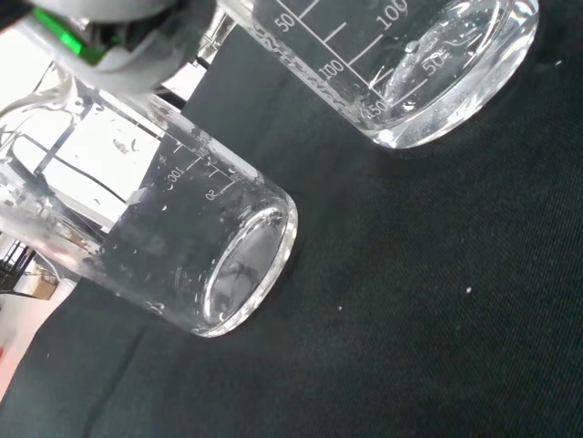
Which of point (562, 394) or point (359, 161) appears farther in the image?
point (359, 161)

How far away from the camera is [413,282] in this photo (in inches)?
5.35

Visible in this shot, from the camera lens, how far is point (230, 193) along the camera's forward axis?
0.624 feet

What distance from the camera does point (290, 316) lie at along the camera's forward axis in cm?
17.1

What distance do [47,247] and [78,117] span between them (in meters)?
0.042

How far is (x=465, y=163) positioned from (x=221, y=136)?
24.3cm

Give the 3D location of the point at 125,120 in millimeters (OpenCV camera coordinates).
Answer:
(-51, -30, 168)

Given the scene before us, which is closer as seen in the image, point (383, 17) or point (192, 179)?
point (383, 17)

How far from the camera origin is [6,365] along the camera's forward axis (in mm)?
547

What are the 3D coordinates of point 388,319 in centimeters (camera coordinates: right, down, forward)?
(2.3, 2.4, 13.5)

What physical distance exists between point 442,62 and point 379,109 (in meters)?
0.022

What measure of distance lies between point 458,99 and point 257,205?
0.076m

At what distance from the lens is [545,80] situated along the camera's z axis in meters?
0.140

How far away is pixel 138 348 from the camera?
0.259 m

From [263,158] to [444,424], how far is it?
0.189m

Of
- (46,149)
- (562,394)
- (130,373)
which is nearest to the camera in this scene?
(562,394)

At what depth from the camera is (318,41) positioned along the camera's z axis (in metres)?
0.149

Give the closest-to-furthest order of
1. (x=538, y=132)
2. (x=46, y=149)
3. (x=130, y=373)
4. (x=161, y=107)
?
(x=538, y=132) < (x=46, y=149) < (x=161, y=107) < (x=130, y=373)

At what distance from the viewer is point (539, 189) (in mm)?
121

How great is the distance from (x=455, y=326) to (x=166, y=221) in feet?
0.332

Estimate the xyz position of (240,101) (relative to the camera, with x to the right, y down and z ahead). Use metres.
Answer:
(-0.036, -0.081, 0.382)

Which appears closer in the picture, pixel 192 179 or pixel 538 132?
pixel 538 132

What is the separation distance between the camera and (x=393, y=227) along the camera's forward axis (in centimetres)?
15.6
